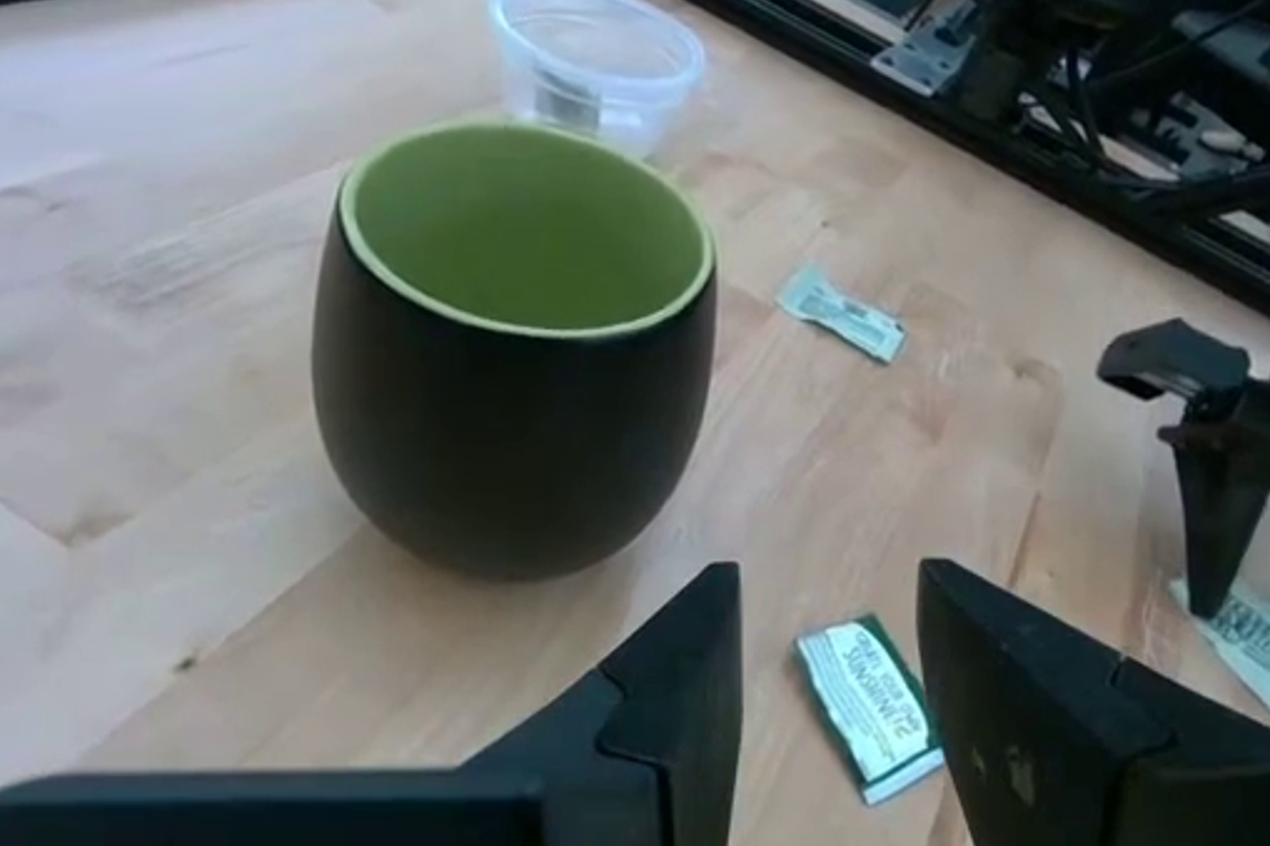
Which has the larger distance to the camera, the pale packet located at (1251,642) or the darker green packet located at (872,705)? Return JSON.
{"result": "pale packet"}
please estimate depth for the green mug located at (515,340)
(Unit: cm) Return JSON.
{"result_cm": 16.4}
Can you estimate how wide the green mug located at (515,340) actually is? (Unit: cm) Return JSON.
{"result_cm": 9.4}
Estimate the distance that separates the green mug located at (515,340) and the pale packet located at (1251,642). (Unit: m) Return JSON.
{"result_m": 0.315}
